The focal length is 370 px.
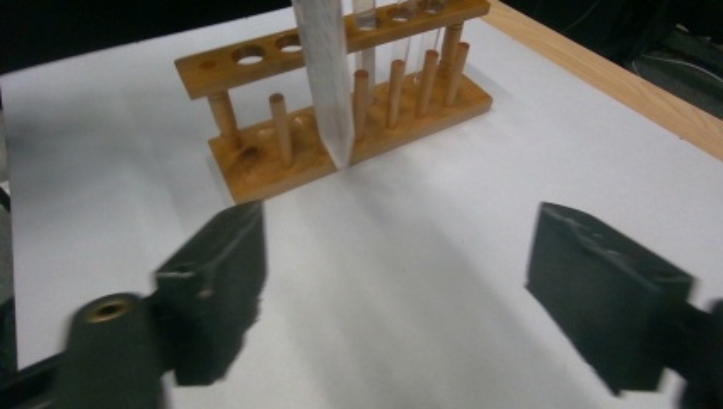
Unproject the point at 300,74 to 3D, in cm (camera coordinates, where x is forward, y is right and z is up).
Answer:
(37.4, -6.0, 13.3)

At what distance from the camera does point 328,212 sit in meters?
0.27

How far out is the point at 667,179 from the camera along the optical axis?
294 millimetres

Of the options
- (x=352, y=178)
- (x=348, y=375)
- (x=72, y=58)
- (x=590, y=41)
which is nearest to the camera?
(x=348, y=375)

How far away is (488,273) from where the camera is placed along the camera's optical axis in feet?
0.79

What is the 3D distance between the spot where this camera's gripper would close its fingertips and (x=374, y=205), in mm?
162

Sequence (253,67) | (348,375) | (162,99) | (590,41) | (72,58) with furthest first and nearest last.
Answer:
(590,41)
(72,58)
(162,99)
(253,67)
(348,375)

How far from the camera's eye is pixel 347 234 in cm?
25.7

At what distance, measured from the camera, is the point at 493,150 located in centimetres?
31.2

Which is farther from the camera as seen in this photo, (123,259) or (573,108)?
(573,108)

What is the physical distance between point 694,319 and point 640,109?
1.367 ft

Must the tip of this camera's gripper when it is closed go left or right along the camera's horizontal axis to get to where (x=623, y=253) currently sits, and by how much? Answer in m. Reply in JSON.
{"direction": "right", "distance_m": 0.042}

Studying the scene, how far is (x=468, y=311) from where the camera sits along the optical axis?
0.23 meters

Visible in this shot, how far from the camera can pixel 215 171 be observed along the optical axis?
291mm

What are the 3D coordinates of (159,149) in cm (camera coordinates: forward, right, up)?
(30.4, -16.6, 4.7)

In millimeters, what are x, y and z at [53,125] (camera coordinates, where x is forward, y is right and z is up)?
(319, -266, 70)

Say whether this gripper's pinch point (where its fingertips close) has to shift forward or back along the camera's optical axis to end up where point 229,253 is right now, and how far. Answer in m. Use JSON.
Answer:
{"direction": "back", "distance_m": 0.039}

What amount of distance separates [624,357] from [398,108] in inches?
9.74

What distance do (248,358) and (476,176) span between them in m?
0.21

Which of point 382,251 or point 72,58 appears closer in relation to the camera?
point 382,251

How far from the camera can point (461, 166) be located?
30.0cm

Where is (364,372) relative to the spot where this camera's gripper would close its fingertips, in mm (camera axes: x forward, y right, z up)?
(90, -7, -83)

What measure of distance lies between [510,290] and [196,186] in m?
0.23

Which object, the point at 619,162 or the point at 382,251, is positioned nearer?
the point at 382,251

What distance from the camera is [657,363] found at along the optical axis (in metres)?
0.07

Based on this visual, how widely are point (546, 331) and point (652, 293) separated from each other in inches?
6.98
